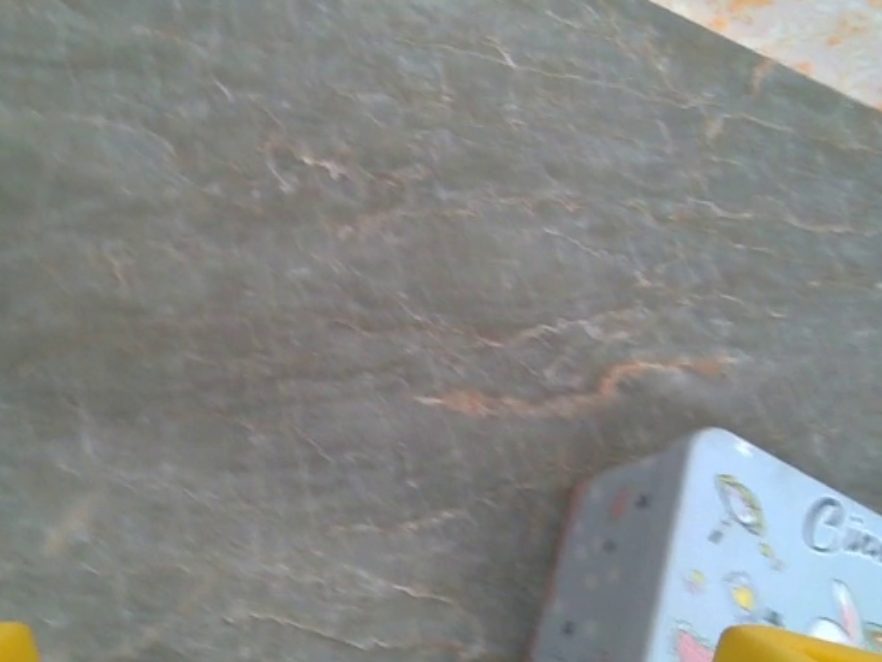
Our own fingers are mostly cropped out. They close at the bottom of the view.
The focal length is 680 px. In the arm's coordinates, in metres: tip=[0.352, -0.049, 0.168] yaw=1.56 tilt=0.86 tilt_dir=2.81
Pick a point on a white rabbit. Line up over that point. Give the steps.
White rabbit: at (851, 628)
Spot straight below the gripper: (226, 654)
Error right in the image ≈ 0.194 m
Error up in the image ≈ 0.005 m
Image right, in the arm's axes = (cos(yaw), sin(yaw)) = (cos(1.56), sin(1.56)) = (0.011, 1.000)
Image up, in the arm's axes = (-sin(yaw), cos(yaw)) = (-1.000, 0.011)
Move = error right · image right + error up · image up = 0.194 · (0.011, 1.000) + 0.005 · (-1.000, 0.011) = (-0.003, 0.194) m
New position = tip + move = (0.352, -0.049) + (-0.003, 0.194) = (0.349, 0.145) m
Distance to move = √((-0.003)² + 0.194²) = 0.194 m
Lined up already (within 0.02 m)? 0.194 ≥ 0.02, so no
